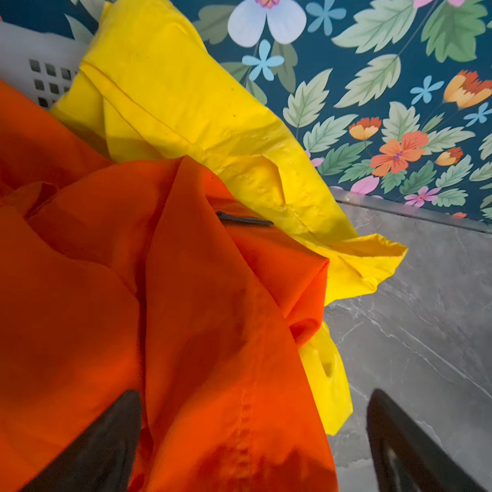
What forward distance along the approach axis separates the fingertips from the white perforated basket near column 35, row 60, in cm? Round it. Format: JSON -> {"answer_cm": 21}
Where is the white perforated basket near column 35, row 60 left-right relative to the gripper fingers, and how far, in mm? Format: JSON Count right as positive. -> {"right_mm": -180}
